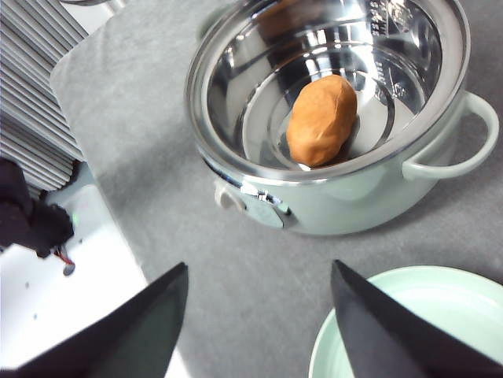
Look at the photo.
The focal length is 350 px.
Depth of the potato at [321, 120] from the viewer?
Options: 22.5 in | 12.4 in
12.4 in
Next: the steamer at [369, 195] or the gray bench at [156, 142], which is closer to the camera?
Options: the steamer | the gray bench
the steamer
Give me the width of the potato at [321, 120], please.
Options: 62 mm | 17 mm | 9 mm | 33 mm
62 mm
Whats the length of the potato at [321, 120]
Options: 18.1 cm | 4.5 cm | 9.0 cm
9.0 cm
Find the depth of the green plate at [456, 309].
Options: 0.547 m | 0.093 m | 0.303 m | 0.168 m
0.303 m
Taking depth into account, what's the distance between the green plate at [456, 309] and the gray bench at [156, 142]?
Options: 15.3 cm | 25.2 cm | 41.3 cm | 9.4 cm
41.3 cm
